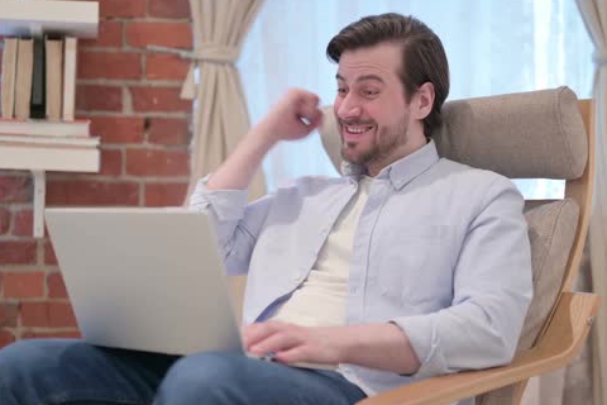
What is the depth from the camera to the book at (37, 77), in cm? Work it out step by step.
Edges: (40, 36), (37, 118)
True size across the line of sight ≈ 20.7 cm
Size in the image = √((40 - 37)² + (118 - 36)²) = 82 px
Focal length ≈ 880 px
Depth = focal length × true size / size in the image = 880 × 20.7 / 82 = 222.1 cm
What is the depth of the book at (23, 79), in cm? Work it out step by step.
Edges: (26, 39), (21, 119)
True size across the line of sight ≈ 20.0 cm
Size in the image = √((26 - 21)² + (119 - 39)²) = 80 px
Depth = focal length × true size / size in the image = 880 × 20.0 / 80 = 220.0 cm
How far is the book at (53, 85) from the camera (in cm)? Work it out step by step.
Edges: (54, 39), (54, 121)
True size across the line of sight ≈ 20.5 cm
Size in the image = 121 - 39 = 82 px
Depth = focal length × true size / size in the image = 880 × 20.5 / 82 = 220.0 cm
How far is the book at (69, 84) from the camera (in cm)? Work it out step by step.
Edges: (71, 37), (68, 121)
True size across the line of sight ≈ 21.2 cm
Size in the image = √((71 - 68)² + (121 - 37)²) = 84 px
Depth = focal length × true size / size in the image = 880 × 21.2 / 84 = 222.1 cm
